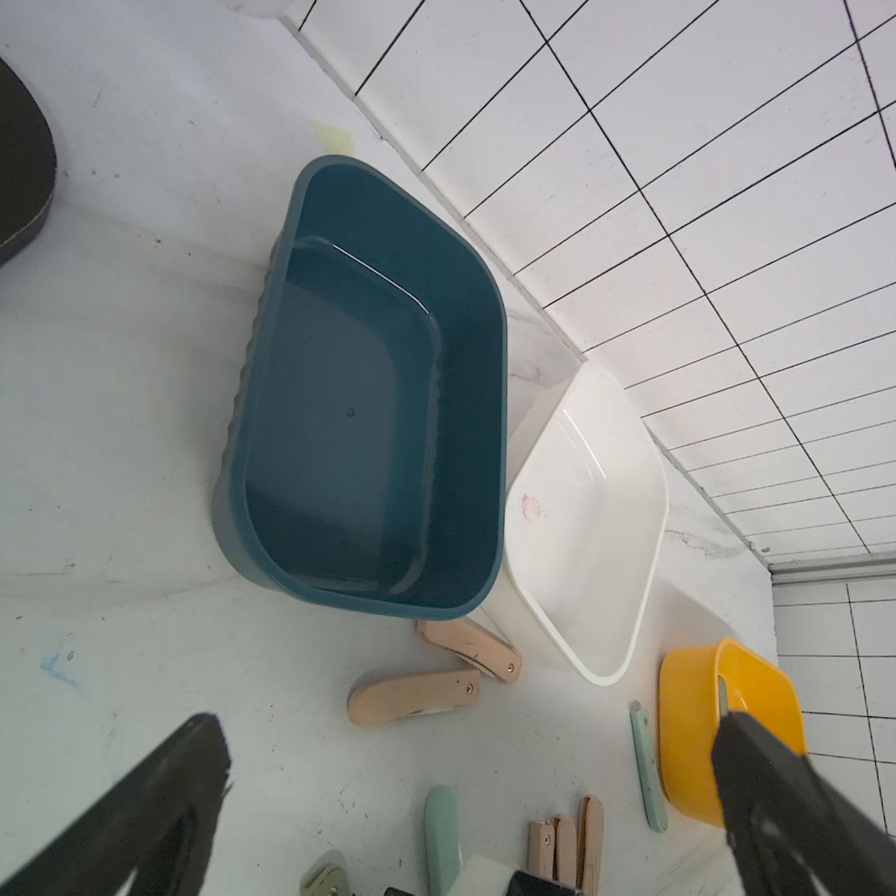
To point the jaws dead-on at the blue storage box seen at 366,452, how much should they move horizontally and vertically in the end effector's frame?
6.0 cm left, 6.4 cm down

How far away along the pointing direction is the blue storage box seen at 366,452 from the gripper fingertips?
23.4 cm

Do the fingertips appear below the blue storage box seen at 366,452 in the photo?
yes

